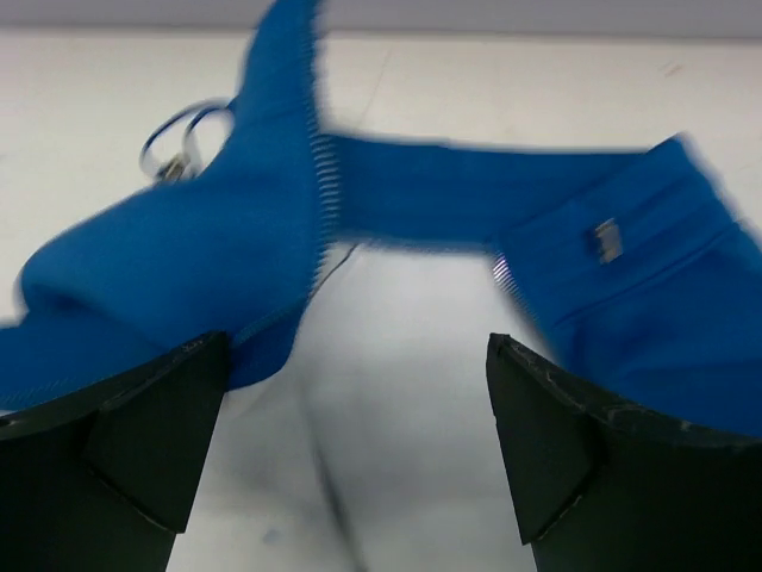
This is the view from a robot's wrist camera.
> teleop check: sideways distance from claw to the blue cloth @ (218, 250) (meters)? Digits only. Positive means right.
-0.046
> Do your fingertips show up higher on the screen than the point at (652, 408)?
yes
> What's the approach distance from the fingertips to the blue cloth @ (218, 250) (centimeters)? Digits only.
2.7
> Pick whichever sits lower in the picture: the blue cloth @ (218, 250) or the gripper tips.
the gripper tips
